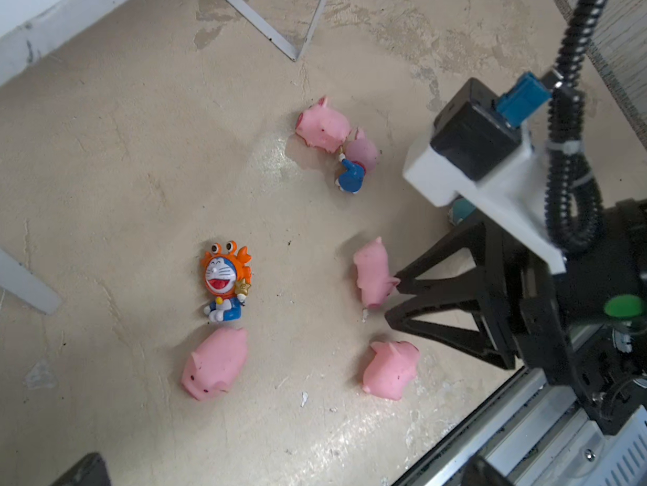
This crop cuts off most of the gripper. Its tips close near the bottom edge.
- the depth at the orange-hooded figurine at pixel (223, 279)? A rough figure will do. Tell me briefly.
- Looks like 234 mm.
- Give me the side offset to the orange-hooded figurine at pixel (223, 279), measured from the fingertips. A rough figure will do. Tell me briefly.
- Approximately 40 mm left.
